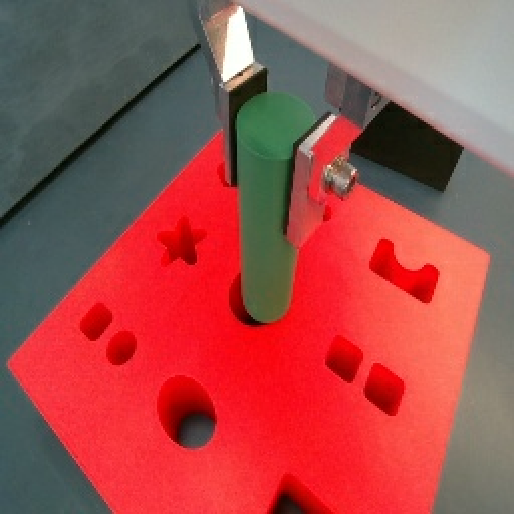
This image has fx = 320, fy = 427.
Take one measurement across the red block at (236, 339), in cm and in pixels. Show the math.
Real size ≈ 24.5 cm
Edge pixels: (65, 299), (459, 393)
Size in the image = √((459 - 65)² + (393 - 299)²) = 405 px
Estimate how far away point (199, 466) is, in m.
0.160
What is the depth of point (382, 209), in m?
0.236
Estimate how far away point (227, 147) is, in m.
0.139
